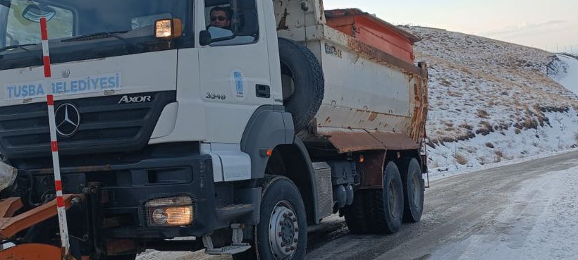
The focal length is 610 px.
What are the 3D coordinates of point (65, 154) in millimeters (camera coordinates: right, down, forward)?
(-1717, 194, 4871)

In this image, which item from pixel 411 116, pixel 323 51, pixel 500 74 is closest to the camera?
pixel 323 51

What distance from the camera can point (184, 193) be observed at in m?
4.56

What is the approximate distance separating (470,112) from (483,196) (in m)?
22.8

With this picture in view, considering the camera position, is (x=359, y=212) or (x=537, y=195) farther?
(x=537, y=195)

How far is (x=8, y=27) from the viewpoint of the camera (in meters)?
5.42

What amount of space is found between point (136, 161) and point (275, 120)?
57.3 inches

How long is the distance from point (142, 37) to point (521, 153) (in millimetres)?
26748

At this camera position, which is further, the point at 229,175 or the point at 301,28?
the point at 301,28

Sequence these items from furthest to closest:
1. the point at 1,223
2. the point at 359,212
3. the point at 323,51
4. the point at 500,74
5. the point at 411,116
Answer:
the point at 500,74, the point at 411,116, the point at 359,212, the point at 323,51, the point at 1,223

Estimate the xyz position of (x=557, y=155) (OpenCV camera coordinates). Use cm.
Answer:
(1170, 110, 2551)

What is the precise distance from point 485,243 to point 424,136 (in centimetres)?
449

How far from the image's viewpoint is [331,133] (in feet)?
23.7

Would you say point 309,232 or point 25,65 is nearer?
point 25,65

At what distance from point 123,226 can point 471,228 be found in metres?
5.51

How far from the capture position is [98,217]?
15.2ft

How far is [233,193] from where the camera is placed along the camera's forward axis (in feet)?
16.7

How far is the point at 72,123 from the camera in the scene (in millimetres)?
4832

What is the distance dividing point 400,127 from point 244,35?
18.0ft

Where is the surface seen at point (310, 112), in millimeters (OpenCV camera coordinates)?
(233, -187, 6461)

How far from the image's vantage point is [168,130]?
15.3ft

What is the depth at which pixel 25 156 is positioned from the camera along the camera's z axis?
16.6 feet

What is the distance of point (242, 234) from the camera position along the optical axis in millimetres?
5167
